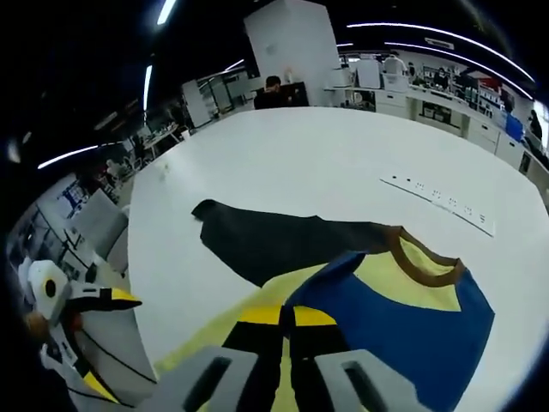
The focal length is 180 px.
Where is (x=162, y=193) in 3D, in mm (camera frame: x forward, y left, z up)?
(573, 458, 104)

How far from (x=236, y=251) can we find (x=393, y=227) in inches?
10.27

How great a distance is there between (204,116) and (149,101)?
2.057 m

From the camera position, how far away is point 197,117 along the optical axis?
187.25 inches

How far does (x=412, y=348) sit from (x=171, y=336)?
32.8cm

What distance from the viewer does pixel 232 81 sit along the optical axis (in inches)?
175.00

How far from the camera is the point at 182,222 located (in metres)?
0.399

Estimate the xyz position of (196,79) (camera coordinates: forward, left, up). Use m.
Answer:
(3.985, 2.776, 4.549)

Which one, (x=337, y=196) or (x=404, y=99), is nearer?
(x=337, y=196)

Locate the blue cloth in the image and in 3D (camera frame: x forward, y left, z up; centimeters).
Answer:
(403,335), at (13.8, -13.4, -12.7)

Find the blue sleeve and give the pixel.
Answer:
[330, 285]

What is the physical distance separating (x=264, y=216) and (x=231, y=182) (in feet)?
0.662

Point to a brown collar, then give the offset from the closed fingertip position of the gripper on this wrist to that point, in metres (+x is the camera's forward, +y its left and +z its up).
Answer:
[425,266], offset (0.062, -0.185, -0.008)

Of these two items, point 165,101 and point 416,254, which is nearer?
point 416,254

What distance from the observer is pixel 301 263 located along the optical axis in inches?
9.84

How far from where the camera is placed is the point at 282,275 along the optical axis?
0.791 feet

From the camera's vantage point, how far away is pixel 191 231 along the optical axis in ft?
1.204

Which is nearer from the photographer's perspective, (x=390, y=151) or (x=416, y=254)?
(x=416, y=254)

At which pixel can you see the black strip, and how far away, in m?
[274,244], 0.285 m

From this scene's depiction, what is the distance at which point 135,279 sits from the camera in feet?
0.983

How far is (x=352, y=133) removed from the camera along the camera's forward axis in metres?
0.562
